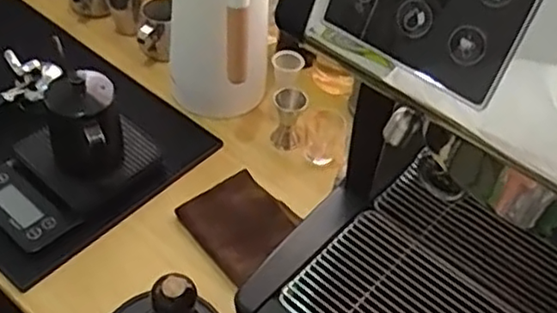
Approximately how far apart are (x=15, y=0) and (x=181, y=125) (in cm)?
36.5

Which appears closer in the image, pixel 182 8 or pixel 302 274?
pixel 302 274

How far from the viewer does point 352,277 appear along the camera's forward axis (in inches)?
22.20

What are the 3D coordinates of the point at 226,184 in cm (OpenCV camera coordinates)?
(-6.1, 3.3, 77.0)

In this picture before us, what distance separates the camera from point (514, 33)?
0.286 meters

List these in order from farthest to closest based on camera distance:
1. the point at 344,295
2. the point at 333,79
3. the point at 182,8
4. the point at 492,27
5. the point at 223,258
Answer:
1. the point at 333,79
2. the point at 182,8
3. the point at 223,258
4. the point at 344,295
5. the point at 492,27

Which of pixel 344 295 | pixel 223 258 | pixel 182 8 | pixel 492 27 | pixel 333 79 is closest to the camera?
pixel 492 27

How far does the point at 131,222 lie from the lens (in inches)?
29.01

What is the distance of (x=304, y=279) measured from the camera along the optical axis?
1.830 feet

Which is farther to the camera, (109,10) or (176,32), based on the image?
(109,10)

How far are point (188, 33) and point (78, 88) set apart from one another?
0.190 metres

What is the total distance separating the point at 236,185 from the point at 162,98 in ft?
0.581

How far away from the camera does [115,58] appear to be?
0.926 meters

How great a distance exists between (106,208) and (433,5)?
0.520m

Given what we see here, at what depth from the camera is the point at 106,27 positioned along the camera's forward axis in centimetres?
96.9

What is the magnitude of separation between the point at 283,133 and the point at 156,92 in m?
0.184

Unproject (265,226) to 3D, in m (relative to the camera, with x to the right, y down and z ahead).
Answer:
(-0.015, 0.078, 0.736)

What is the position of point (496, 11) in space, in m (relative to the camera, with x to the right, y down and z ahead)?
(0.093, -0.062, 0.288)

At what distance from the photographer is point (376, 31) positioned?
12.79 inches

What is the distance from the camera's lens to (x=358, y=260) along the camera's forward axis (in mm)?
574

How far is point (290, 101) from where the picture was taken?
2.628 ft

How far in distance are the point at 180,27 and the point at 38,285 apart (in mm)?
356

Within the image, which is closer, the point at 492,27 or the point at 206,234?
the point at 492,27
